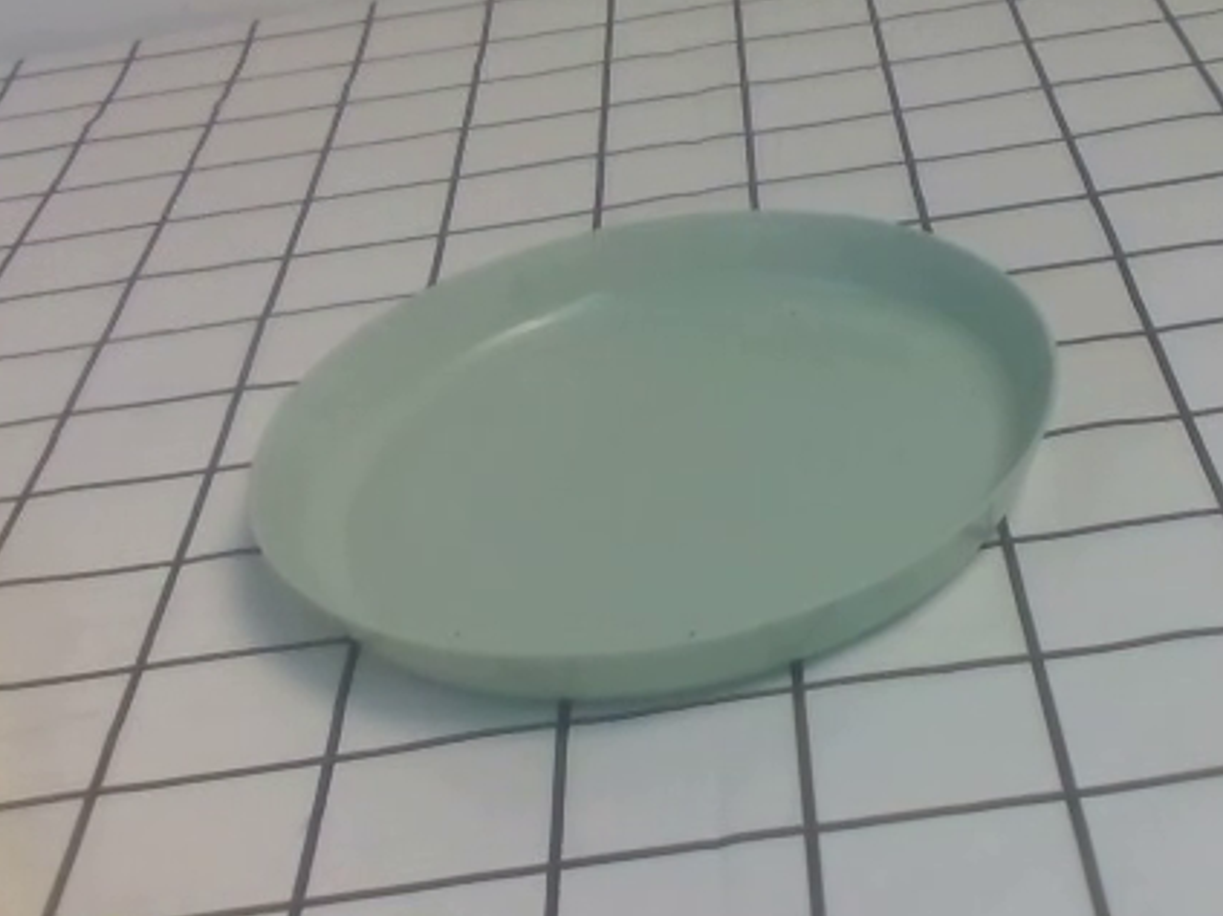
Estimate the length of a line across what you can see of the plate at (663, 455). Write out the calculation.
Real size ≈ 18.6 cm
Opposite edges: (261, 547), (1051, 371)
Apparent size = √((1051 − 261)² + (547 − 371)²) = 809 px
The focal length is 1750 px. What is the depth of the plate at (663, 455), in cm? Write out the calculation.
Distance from the camera = focal length × real size / apparent size = 1750 × 18.6 / 809 = 40.2 cm
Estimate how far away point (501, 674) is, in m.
0.357
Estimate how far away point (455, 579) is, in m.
0.402
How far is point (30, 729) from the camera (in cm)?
38.6
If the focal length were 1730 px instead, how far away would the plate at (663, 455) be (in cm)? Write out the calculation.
Distance from the camera = focal length × real size / apparent size = 1730 × 18.6 / 809 = 39.8 cm
